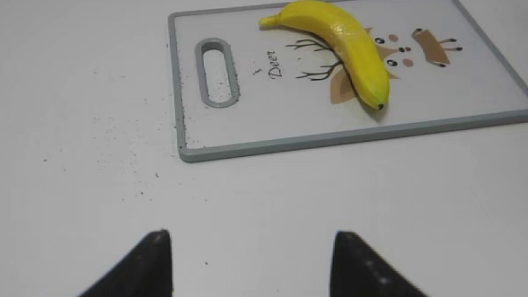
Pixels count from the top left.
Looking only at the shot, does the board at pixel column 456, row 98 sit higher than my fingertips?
Yes.
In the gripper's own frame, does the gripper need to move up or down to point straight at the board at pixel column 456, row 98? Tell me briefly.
The gripper should go down.
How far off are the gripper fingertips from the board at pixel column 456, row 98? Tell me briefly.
Around 394 mm, I'd say.
